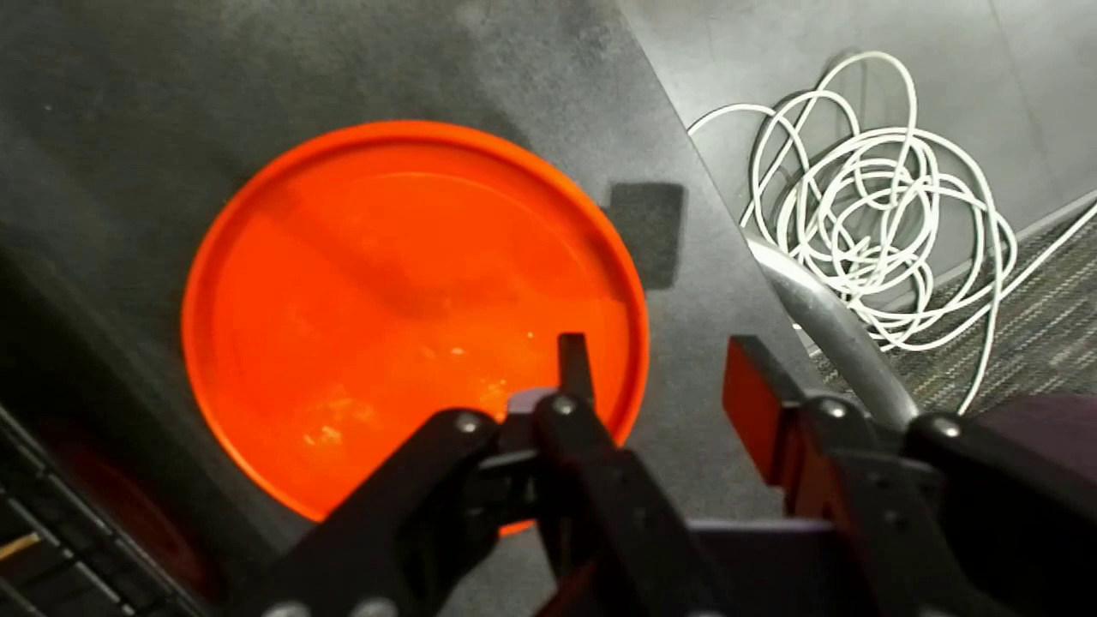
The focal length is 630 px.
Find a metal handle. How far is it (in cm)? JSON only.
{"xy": [840, 329], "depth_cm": 32.6}
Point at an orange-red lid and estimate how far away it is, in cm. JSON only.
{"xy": [386, 266], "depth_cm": 21.0}
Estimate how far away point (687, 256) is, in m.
0.21
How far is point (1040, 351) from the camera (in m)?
1.23
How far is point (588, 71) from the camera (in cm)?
19.2
